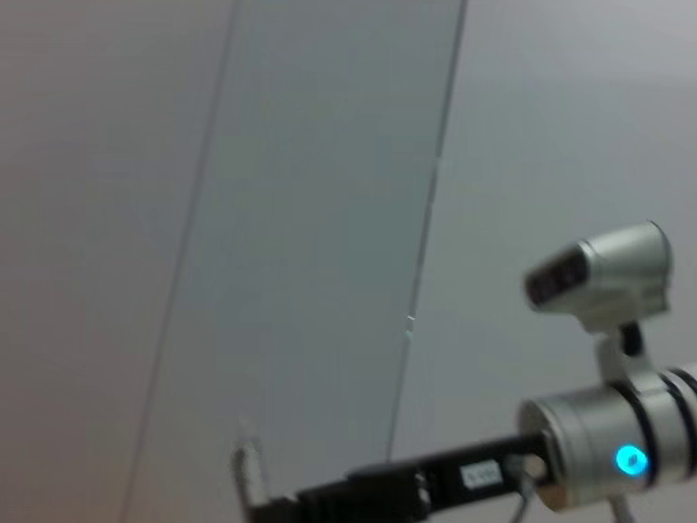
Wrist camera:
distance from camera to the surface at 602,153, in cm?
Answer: Maybe 89.9 centimeters.
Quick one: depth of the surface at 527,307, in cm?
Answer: Estimated at 89.9 centimeters.
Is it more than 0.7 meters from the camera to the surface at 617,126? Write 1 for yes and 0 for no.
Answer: 1
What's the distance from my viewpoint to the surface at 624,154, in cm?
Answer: 88.9 centimeters.
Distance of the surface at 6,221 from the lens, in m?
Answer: Approximately 0.491 meters.
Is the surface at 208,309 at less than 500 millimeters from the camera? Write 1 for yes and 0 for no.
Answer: 0
